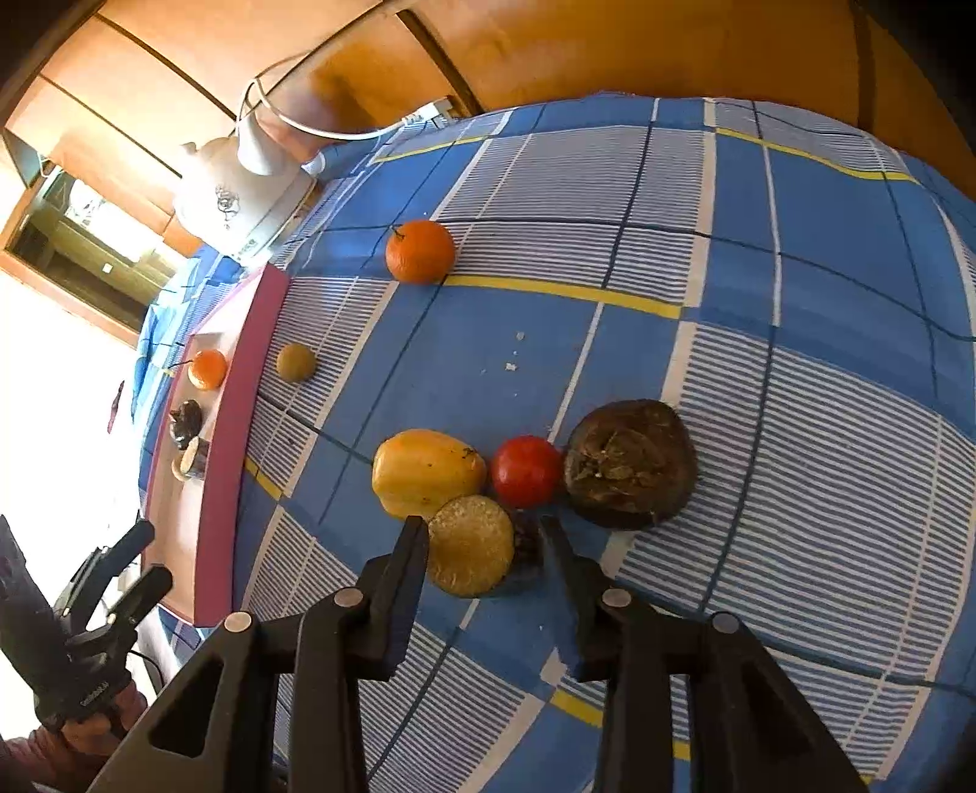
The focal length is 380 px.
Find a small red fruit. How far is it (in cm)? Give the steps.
Location: (526, 471)
Edge pixels: (526, 435), (526, 508)
Size in pixels = 508 - 435 = 73 px
True size ≈ 2.5 cm
Distance = focal length × true size / size in pixels = 380 × 2.5 / 73 = 13.0 cm
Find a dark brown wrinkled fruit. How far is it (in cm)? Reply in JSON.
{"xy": [629, 471], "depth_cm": 10.4}
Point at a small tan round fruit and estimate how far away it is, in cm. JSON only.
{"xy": [296, 362], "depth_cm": 21.5}
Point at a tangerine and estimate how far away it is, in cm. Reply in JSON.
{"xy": [421, 252], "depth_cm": 18.2}
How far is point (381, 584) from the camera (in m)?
0.082
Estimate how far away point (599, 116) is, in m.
0.194
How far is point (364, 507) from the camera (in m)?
0.174
